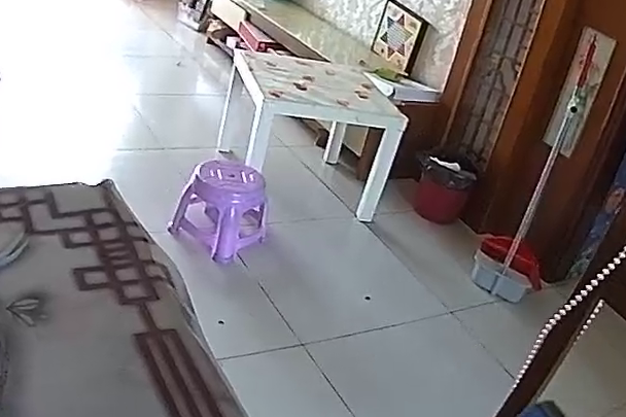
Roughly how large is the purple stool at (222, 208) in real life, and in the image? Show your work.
Real size ≈ 29.7 cm
Edge pixels: (184, 189), (266, 230)
Size in pixels = sqrt((266 - 184)^2 + (230 - 189)^2) = 92 px
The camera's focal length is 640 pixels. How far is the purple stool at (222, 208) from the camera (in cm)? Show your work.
Depth = focal length * real size / size in pixels = 640 * 29.7 / 92 = 206.6 cm
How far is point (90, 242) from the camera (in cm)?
66.6
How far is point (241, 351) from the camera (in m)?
1.641
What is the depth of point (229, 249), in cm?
197.0
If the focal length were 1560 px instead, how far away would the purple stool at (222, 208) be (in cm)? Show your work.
Depth = focal length * real size / size in pixels = 1560 * 29.7 / 92 = 503.6 cm
